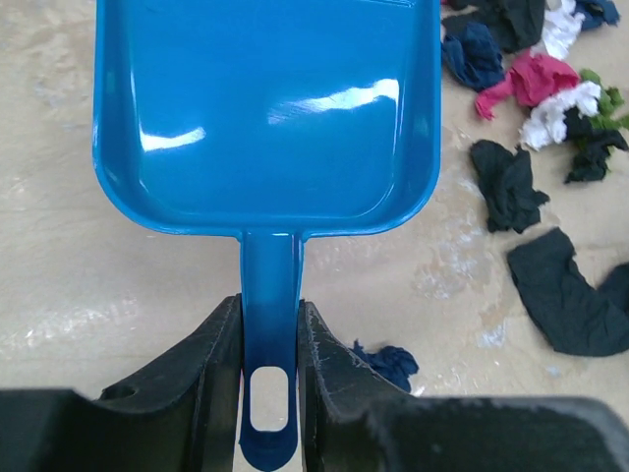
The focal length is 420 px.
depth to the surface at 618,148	30.8 centimetres
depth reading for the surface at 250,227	13.8 centimetres
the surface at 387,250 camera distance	27.6 centimetres
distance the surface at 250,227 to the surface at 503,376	22.0 centimetres
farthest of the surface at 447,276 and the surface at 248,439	the surface at 447,276
